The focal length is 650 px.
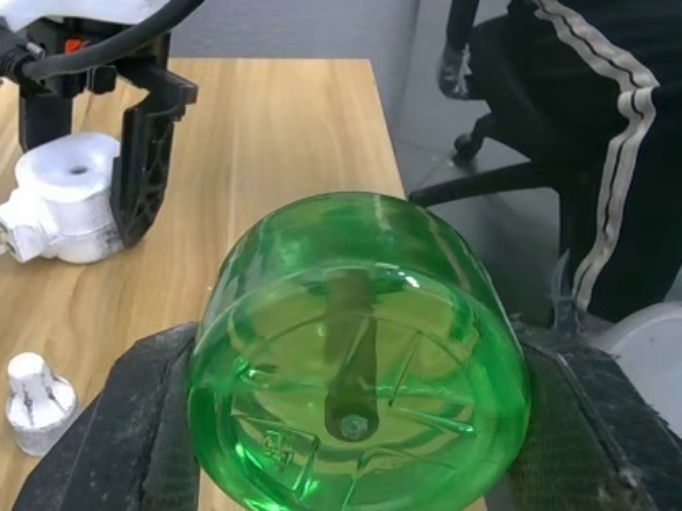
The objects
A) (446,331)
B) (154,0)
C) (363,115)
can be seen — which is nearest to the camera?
(446,331)

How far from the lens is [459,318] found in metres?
0.079

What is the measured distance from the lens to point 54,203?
11.37 inches

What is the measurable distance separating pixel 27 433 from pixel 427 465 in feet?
0.620

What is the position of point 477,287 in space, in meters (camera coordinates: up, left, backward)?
(-0.004, -0.017, -0.083)

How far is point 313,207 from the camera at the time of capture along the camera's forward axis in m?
0.096

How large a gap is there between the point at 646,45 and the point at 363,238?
0.829 m

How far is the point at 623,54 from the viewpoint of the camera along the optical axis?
804 mm

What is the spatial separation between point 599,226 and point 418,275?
817 mm

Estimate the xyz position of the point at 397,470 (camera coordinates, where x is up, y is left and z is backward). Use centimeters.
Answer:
(-2.8, -0.7, -8.3)

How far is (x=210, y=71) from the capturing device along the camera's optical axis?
1.559 feet

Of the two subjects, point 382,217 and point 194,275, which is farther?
point 194,275

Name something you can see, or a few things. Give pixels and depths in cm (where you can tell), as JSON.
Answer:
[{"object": "seated person", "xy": [656, 49]}, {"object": "green liquid bottle", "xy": [359, 384], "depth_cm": 8.0}]

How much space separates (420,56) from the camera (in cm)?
104.2

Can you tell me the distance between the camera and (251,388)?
80mm

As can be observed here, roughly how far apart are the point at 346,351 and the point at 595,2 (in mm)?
905

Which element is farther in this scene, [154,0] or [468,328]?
[154,0]

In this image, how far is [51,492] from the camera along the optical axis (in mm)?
59
